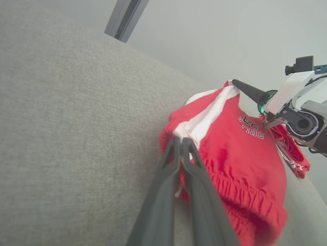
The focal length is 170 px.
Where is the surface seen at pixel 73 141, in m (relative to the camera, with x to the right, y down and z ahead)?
(-0.060, 0.012, 0.119)

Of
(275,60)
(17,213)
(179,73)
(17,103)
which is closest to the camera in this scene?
(17,213)

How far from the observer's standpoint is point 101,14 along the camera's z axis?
444 mm

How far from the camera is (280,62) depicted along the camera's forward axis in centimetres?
67.4

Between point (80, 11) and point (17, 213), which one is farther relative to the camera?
point (80, 11)

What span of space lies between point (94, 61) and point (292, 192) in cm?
37.8

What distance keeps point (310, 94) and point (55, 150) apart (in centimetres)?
119.4

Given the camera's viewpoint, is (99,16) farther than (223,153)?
Yes

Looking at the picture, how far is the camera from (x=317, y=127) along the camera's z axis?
0.24 metres

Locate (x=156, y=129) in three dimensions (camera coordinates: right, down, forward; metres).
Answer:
(-0.007, 0.007, 0.171)

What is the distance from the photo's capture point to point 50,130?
116 millimetres

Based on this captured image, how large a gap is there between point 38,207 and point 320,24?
89.5cm

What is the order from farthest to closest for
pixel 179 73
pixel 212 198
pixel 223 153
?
pixel 179 73 > pixel 223 153 > pixel 212 198

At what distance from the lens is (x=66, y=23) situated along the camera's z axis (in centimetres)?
21.0

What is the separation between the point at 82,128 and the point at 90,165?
0.03 metres

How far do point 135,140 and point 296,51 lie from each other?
824 millimetres

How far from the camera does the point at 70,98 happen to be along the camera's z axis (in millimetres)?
140

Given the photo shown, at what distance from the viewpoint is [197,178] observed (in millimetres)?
71

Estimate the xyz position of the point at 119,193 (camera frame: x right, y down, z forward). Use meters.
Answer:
(-0.028, 0.046, 0.114)

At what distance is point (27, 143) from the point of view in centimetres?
10.4

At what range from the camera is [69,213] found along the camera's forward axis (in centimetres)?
9.4

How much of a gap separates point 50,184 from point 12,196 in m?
0.02
